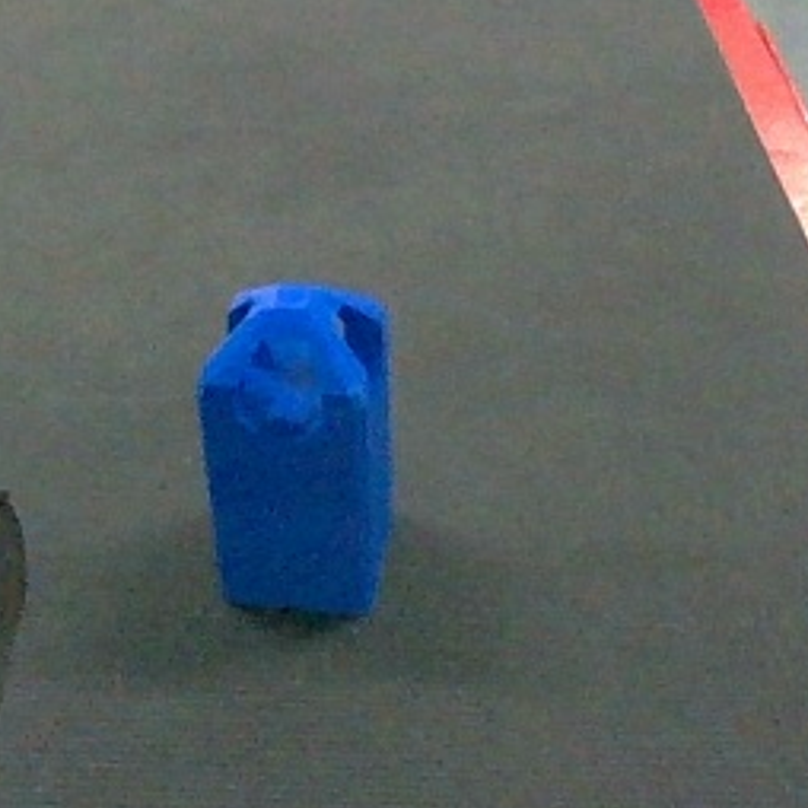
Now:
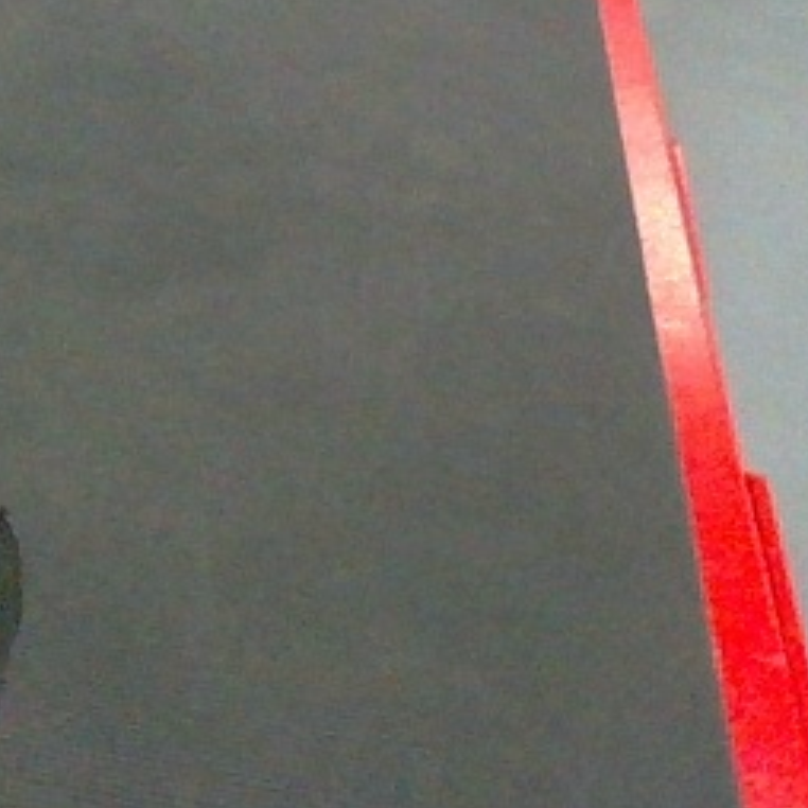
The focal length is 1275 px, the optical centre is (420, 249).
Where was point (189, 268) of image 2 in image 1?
[337, 184]
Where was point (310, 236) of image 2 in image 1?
[439, 146]
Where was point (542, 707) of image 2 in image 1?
[715, 427]
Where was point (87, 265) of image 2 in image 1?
[250, 195]
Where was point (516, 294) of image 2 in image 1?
[635, 155]
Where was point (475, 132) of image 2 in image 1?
[573, 51]
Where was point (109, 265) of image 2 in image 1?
[269, 192]
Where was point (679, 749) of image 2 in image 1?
out of view
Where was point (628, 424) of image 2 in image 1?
[758, 228]
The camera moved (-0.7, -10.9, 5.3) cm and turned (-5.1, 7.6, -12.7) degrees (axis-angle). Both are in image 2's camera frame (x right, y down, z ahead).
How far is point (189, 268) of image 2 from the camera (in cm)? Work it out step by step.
Match in image 1: (337, 184)
Lens distortion: small
Corrected for the turn = (337, 184) rotated by (5.1, -7.6, 12.7) degrees = (194, 32)
Disparity in y = 32 − 268 = -236 px
Pixels from centre = 32 − 249 = -217 px
Depth = (focal length × move down − pixels from centre × move ahead) / disparity = (1275 × (-10.9) − (-217) × 5.3) / (-236) = (-13897.5 − (-1150.1)) / (-236) = -12747.4 / (-236) = 54.0 cm
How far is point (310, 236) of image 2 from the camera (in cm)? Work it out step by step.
Match in image 1: (439, 146)
Lens distortion: small
Corrected for the turn = (439, 146) rotated by (5.1, -7.6, 12.7) degrees = (305, 18)
Disparity in y = 18 − 236 = -218 px
Pixels from centre = 18 − 249 = -231 px
Depth = (focal length × move down − pixels from centre × move ahead) / disparity = (1275 × (-10.9) − (-231) × 5.3) / (-218) = (-13897.5 − (-1224.3)) / (-218) = -12673.2 / (-218) = 58.1 cm
